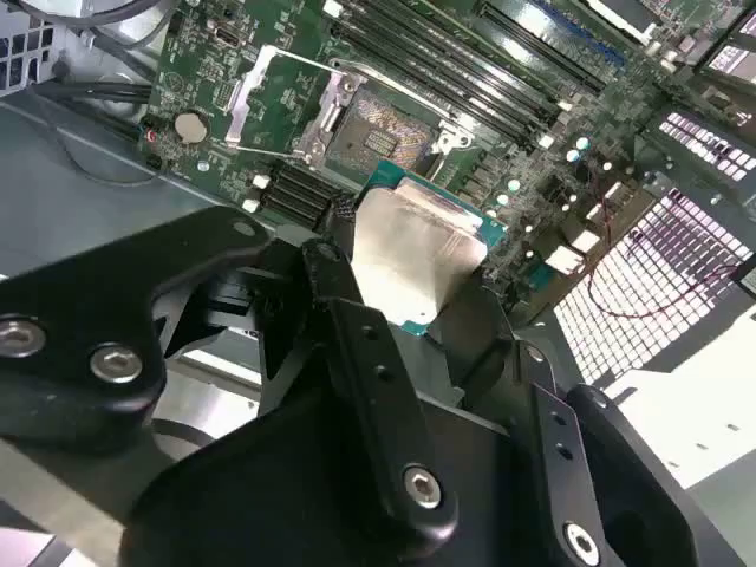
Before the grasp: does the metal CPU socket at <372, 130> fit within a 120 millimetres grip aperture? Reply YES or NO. YES
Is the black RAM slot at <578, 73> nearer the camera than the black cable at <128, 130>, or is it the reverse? the black RAM slot
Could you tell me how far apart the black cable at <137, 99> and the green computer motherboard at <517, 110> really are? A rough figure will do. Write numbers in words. two hundred forty-seven millimetres
